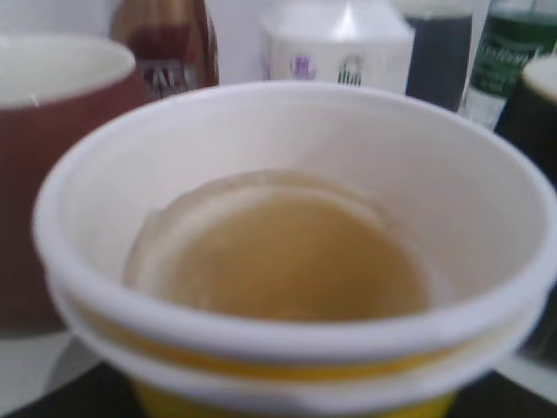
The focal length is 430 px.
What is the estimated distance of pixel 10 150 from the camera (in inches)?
4.20

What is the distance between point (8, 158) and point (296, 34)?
98 mm

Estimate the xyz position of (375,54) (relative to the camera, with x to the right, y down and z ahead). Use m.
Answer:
(0.035, -0.050, 0.154)

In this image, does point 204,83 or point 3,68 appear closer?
point 3,68

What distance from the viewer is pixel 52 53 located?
0.529 ft

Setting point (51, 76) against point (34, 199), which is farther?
point (51, 76)

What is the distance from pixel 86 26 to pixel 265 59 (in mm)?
165

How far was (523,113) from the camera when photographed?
0.135 m

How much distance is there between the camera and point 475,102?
31.2cm

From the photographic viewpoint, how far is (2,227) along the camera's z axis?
11.3 centimetres

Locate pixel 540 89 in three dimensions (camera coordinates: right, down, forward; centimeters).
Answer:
(7.8, -3.2, 13.0)

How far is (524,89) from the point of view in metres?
0.137

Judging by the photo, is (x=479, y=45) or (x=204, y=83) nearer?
(x=204, y=83)

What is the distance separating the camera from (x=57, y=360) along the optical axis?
0.133m

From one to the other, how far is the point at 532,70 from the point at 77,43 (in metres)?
0.159

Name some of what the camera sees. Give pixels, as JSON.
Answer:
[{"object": "cup", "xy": [288, 353]}]

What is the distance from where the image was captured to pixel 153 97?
0.212 m

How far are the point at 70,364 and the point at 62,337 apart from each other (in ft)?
0.039
